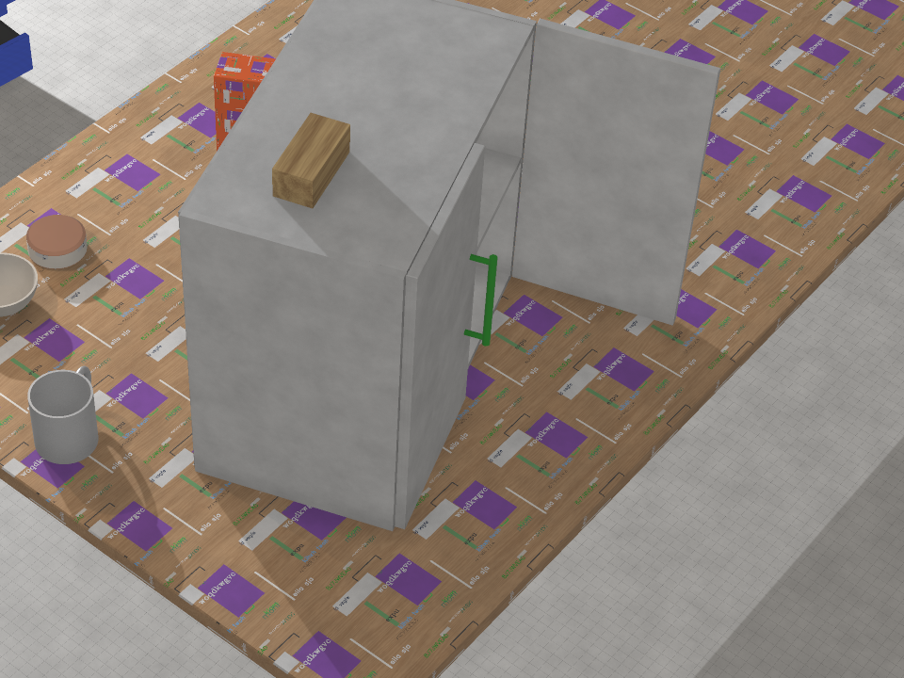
From the camera, how far is the block at 311,160? Use a full sentence.
The camera is separated from the block at 311,160 by 8.2 feet.
From the camera, how far is the can at 56,241? Use a full sentence.
The camera is separated from the can at 56,241 by 10.1 feet.
From the camera, how far is the mug at 63,415? Use a full sentence.
The camera is separated from the mug at 63,415 by 9.5 feet.
From the camera, how far is the spot at pixel 436,94? Use a full sentence.
The camera is separated from the spot at pixel 436,94 by 8.7 feet.
From the camera, how far is the spot at pixel 525,472? Use a full sentence.
The camera is separated from the spot at pixel 525,472 by 9.4 feet.
From the camera, how far is the spot at pixel 104,586? Use a full sentence.
The camera is separated from the spot at pixel 104,586 by 11.4 feet.
